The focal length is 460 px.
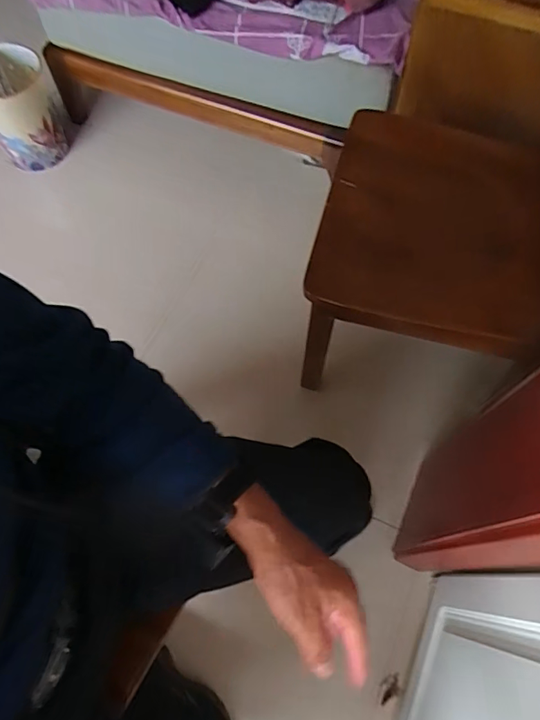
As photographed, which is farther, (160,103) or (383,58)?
(160,103)

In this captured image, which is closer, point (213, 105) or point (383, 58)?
point (383, 58)

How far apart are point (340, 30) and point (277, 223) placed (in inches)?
25.08

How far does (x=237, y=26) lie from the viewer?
1172 mm

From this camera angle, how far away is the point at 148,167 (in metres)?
1.66

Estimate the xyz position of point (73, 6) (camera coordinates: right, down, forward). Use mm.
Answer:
(-526, -948, 1301)

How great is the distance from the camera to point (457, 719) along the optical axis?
729mm

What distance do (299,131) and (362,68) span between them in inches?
9.94

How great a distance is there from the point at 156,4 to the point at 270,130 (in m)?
0.40

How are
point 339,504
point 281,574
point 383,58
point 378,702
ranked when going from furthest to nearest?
point 383,58
point 378,702
point 339,504
point 281,574

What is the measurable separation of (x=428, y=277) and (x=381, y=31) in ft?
2.13

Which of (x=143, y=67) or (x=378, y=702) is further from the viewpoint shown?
(x=143, y=67)

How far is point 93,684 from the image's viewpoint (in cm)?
41.4

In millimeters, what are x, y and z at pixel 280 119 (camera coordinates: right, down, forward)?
(29, -646, 1281)

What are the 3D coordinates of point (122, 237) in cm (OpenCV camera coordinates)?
(-59.1, -48.7, 190.0)

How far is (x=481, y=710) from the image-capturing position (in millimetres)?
719

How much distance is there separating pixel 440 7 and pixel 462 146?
0.30 meters

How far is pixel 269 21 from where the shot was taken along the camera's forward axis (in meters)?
1.14

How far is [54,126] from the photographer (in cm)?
149.7

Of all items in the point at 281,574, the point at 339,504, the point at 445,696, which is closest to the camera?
the point at 281,574

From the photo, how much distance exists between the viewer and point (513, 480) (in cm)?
75.0

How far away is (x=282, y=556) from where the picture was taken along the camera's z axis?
373 millimetres

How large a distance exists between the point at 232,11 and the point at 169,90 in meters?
0.27
